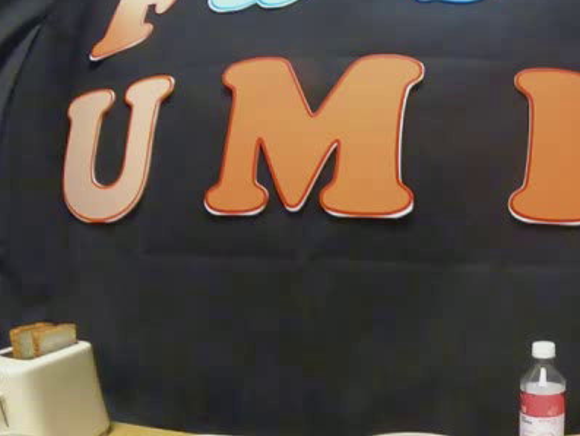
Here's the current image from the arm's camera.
- Does the point at (222, 354) lie beyond 50cm of the camera?
- yes
- Between the point at (294, 416) and the point at (569, 378), which is nearer the lens?
- the point at (569, 378)
- I'd like the distance from the camera to the point at (455, 179). Measure in centimeters.
- 69.6cm
- What's the depth of the point at (493, 130) in this frame (centimeters)?
- 69.3cm
- Please determine how far apart the point at (294, 416) and the point at (455, 179) are. Measure in centimeters.
- 49.4cm
- What's the depth of the point at (307, 233) in this frame (centimeters)?
- 74.3cm
